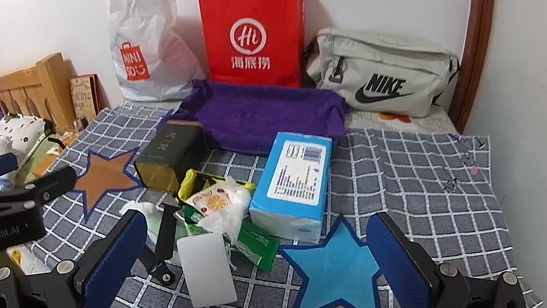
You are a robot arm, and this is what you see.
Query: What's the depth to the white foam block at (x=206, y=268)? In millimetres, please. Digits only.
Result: 246
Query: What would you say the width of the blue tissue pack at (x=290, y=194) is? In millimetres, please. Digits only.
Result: 88
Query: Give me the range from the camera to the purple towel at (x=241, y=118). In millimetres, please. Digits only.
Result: 559
